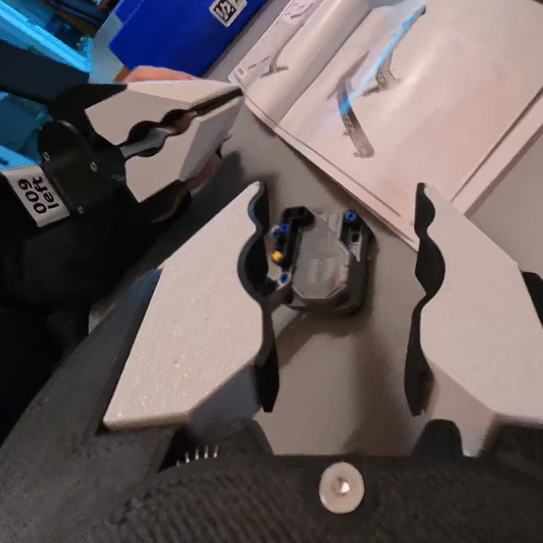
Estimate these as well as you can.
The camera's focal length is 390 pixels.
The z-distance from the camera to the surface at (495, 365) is 0.066 m.
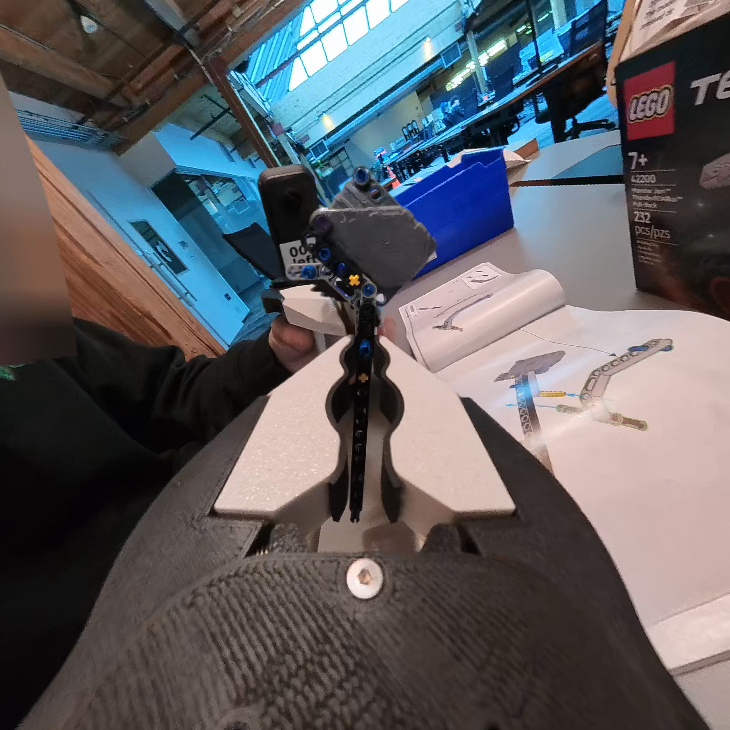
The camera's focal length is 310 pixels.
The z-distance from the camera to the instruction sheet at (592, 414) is 0.137 m.
